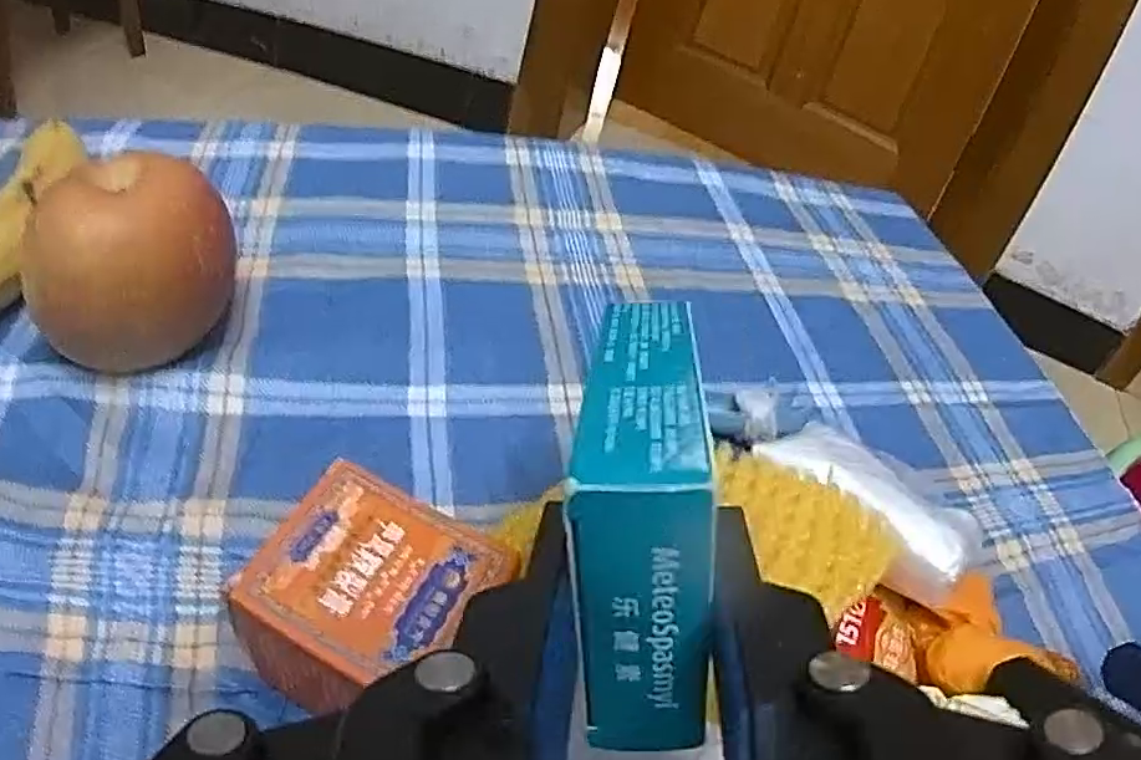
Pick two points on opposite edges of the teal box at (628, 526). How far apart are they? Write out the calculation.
True size ≈ 1.9 cm
Endpoints: (568, 526), (713, 526)
Size in the image = 713 − 568 = 145 px
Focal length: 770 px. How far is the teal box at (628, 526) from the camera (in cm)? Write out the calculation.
Distance from the camera = focal length × true size ÷ size in the image = 770 × 1.9 ÷ 145 = 10.1 cm
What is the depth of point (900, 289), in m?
0.379
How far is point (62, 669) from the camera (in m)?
0.132
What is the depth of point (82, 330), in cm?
17.5
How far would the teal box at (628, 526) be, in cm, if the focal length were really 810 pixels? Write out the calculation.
Distance from the camera = focal length × true size ÷ size in the image = 810 × 1.9 ÷ 145 = 10.6 cm
